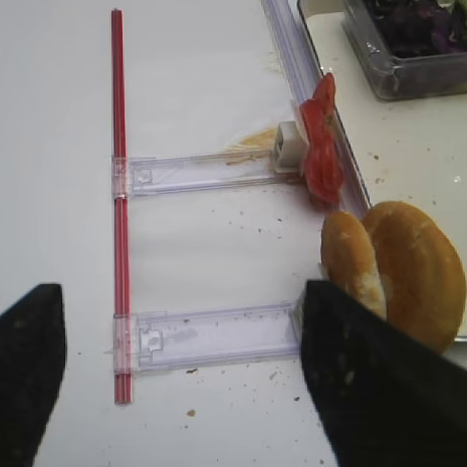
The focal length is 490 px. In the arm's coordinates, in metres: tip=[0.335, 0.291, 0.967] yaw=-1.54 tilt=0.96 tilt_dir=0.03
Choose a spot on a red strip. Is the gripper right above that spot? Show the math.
Red strip: at (123, 278)
Going straight down, the gripper lands at: (181, 445)
Offset right in the picture ≈ -0.041 m
Offset up in the picture ≈ 0.109 m
Picture right, in the arm's axes = (cos(yaw), sin(yaw)) = (cos(-1.54), sin(-1.54)) = (0.031, -1.000)
Picture up, in the arm's axes = (-sin(yaw), cos(yaw)) = (1.000, 0.031)
Move = offset right × picture right + offset up × picture up = -0.041 × (0.031, -1.000) + 0.109 × (1.000, 0.031) = (0.108, 0.044) m
New position = tip + move = (0.335, 0.291) + (0.108, 0.044) = (0.443, 0.335) m
Distance to move = √(0.108² + 0.044²) = 0.117 m
Lined up (within 0.02 m)? 0.117 ≥ 0.02, so no
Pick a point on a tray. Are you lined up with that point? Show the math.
Tray: at (428, 153)
Going straight down, the gripper lands at: (181, 445)
Offset right in the picture ≈ 0.206 m
Offset up in the picture ≈ 0.216 m
Picture right, in the arm's axes = (cos(yaw), sin(yaw)) = (cos(-1.54), sin(-1.54)) = (0.031, -1.000)
Picture up, in the arm's axes = (-sin(yaw), cos(yaw)) = (1.000, 0.031)
Move = offset right × picture right + offset up × picture up = 0.206 × (0.031, -1.000) + 0.216 × (1.000, 0.031) = (0.222, -0.199) m
New position = tip + move = (0.335, 0.291) + (0.222, -0.199) = (0.557, 0.092) m
Distance to move = √(0.222² + (-0.199)²) = 0.298 m
Lined up (within 0.02 m)? 0.298 ≥ 0.02, so no
